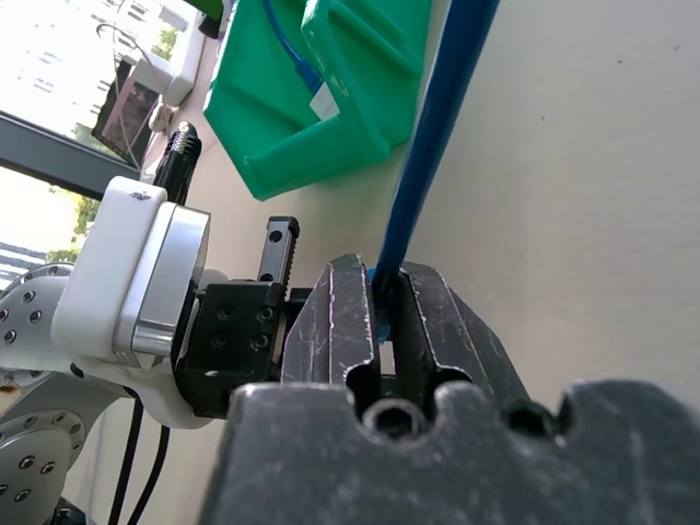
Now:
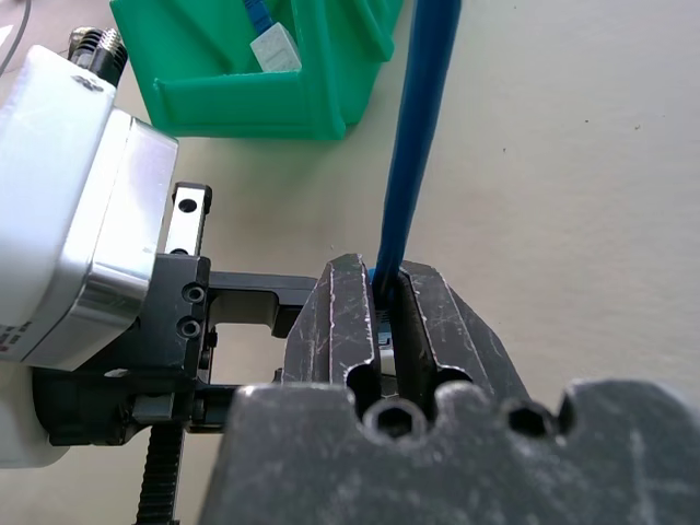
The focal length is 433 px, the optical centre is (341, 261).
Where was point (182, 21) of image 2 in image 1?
[256, 106]
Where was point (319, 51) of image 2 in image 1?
[348, 92]
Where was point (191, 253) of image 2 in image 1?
[276, 276]
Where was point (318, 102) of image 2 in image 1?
[361, 133]
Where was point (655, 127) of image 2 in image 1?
[694, 42]
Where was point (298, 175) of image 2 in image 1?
[370, 200]
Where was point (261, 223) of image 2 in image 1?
[348, 249]
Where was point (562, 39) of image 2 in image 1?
out of view
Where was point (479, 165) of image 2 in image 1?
[520, 142]
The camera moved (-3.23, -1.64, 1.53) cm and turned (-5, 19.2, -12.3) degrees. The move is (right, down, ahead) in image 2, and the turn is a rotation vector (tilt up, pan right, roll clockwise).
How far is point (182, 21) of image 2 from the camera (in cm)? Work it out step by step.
Same point in image 1: (256, 106)
Lens distortion: small
Without the rotation = (256, 106) rotated by (5, -19.2, 12.3) degrees = (130, 5)
Shift in x = 130 − 182 = -52 px
Pixels from centre = 130 − 341 = -211 px
Depth = (focal length × move right − pixels from centre × move ahead) / shift = (433 × (-3.23) − (-211) × 1.53) / (-52) = (-1398.59 − (-322.83)) / (-52) = -1075.76 / (-52) = 20.7 cm
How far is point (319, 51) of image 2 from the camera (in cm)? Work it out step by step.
Same point in image 1: (348, 92)
Lens distortion: small
Without the rotation = (348, 92) rotated by (5, -19.2, 12.3) degrees = (241, 29)
Shift in x = 241 − 319 = -78 px
Pixels from centre = 241 − 341 = -100 px
Depth = (focal length × move right − pixels from centre × move ahead) / shift = (433 × (-3.23) − (-100) × 1.53) / (-78) = (-1398.59 − (-153)) / (-78) = -1245.59 / (-78) = 16.0 cm
